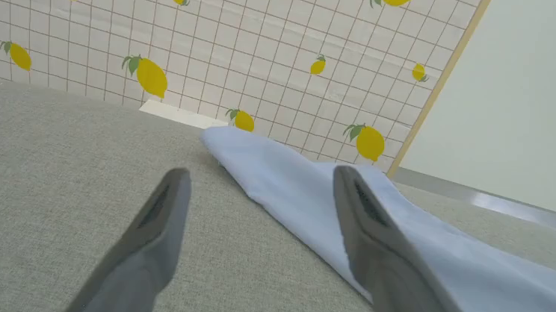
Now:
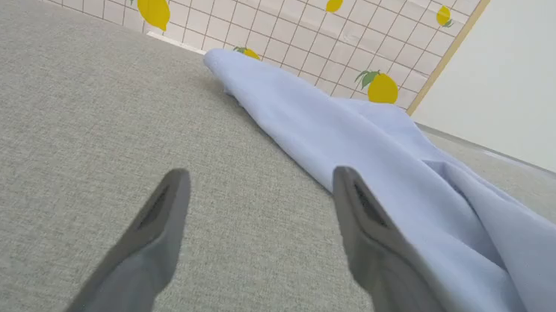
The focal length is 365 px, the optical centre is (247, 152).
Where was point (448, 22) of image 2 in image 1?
[424, 77]
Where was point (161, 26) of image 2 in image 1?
[159, 94]
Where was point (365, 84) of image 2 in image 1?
[352, 137]
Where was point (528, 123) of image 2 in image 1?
[514, 163]
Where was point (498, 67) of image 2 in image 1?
[477, 113]
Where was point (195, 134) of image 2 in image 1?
[194, 207]
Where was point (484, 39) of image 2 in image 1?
[461, 89]
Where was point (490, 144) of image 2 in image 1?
[480, 185]
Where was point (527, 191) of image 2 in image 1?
[501, 237]
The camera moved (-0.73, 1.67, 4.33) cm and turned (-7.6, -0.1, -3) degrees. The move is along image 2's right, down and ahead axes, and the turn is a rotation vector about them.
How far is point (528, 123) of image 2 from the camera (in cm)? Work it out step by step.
In image 1: (514, 163)
Lens distortion: too large to triangulate
Depth by eye ≈ 110.7 cm
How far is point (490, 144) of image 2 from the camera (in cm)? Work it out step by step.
In image 1: (480, 185)
Lens distortion: small
Corrected for the turn = (480, 185) rotated by (7.6, 0.1, 3) degrees = (479, 149)
Disparity in x = 479 - 490 = -11 px
Pixels from centre = 479 - 247 = 232 px
Depth = (focal length · move right - pixels from centre · move ahead) / disparity = (365 · (-0.73) - 232 · 4.33) / (-11) = (-266.45 - 1004.56) / (-11) = -1271.01 / (-11) = 115.5 cm
